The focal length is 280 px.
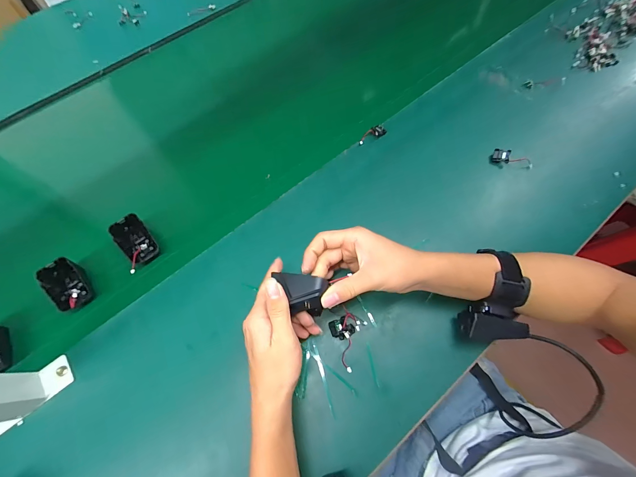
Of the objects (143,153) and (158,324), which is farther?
(143,153)

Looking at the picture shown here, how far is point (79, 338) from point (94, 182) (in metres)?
0.483

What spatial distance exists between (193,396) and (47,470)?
18.2 centimetres

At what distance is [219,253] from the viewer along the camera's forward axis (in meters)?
0.415

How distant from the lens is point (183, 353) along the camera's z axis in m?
0.380

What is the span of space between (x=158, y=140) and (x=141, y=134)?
42 mm

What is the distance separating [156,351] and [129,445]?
10.7 cm

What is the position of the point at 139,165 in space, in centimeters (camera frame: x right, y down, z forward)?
(-48.6, -19.8, 76.9)

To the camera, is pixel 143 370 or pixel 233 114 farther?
pixel 233 114

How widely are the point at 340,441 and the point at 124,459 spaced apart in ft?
0.854

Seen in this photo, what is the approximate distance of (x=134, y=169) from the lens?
2.510ft

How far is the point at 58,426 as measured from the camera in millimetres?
354

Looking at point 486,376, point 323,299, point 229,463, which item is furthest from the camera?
point 486,376

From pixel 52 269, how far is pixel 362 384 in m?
0.465

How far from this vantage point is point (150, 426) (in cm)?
35.2

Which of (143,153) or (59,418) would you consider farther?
(143,153)

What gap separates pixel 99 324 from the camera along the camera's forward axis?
0.402 metres

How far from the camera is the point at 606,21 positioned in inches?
21.95

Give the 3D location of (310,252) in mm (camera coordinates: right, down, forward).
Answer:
(-9, 16, 311)

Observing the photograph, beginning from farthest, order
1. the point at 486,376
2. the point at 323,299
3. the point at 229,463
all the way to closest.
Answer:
the point at 486,376, the point at 229,463, the point at 323,299

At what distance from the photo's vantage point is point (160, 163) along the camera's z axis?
2.617ft

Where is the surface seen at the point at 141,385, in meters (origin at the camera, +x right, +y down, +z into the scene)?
(-0.232, 0.193, 0.371)

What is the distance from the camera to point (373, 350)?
357 millimetres
